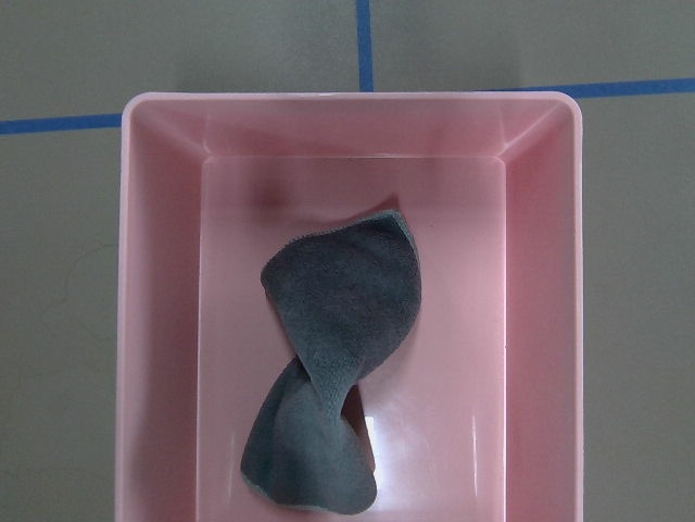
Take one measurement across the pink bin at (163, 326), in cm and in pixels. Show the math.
Actual span ~ 24.7 cm
Opposite edges: (118, 307), (581, 307)
Span in pixels = 581 - 118 = 463 px
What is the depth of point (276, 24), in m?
0.37
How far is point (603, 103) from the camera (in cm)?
36.6
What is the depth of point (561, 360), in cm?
28.1
